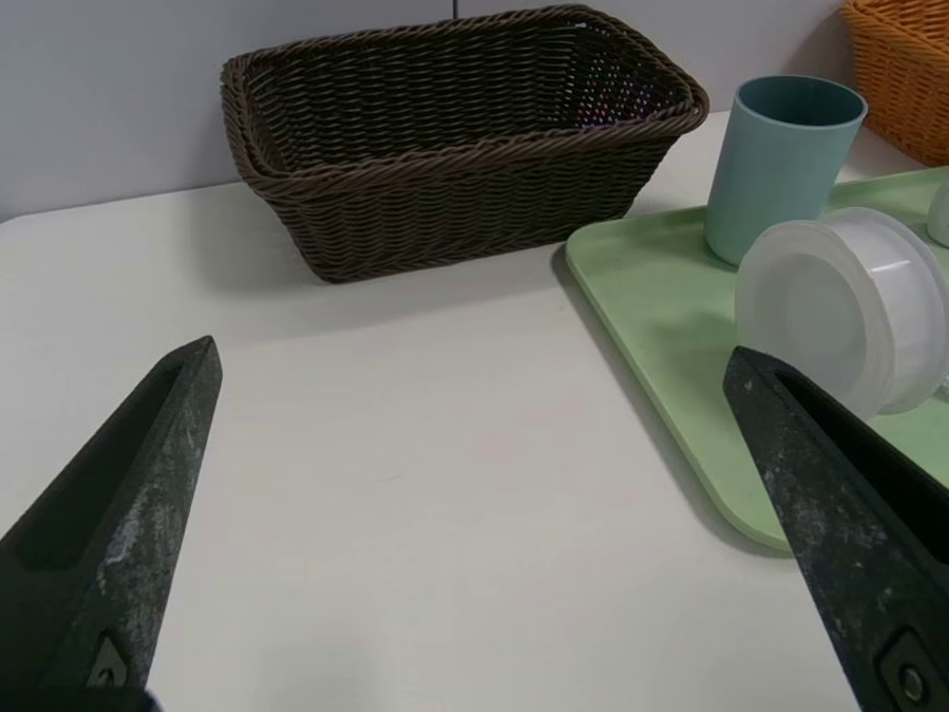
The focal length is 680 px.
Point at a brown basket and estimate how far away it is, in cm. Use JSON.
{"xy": [571, 101], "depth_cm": 55.0}
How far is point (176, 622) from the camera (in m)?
0.303
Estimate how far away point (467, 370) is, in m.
0.404
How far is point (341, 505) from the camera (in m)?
0.342
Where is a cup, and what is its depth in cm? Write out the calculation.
Pixel: (796, 154)
Opposite edges: (722, 145), (829, 193)
Apparent size = sqrt((829 - 722)**2 + (193 - 145)**2) = 117 px
Actual size ~ 6.9 cm
Distance = focal length * actual size / apparent size = 680 * 6.9 / 117 = 40.1 cm
